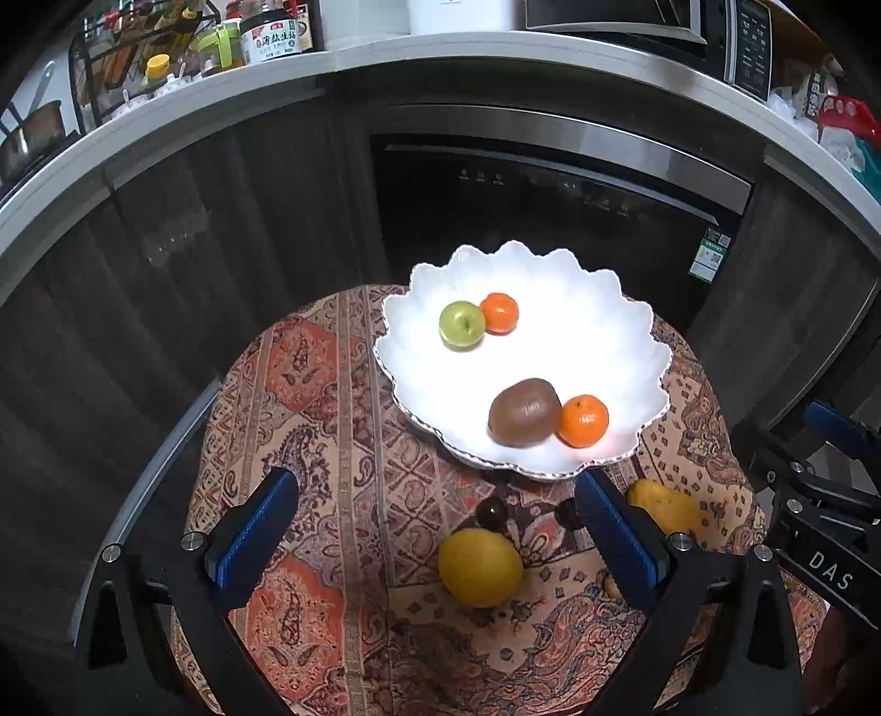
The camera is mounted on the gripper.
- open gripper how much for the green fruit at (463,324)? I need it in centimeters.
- Just about 4.8 centimeters.
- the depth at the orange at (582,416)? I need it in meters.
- Somewhere near 0.267 meters.
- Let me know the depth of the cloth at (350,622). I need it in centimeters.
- About 20.7 centimeters.
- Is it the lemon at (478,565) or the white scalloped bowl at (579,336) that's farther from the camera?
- Farther: the white scalloped bowl
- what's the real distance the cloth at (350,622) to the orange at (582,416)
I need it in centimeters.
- That's roughly 25.5 centimeters.
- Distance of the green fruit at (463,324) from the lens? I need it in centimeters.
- Depth: 34.3 centimeters.
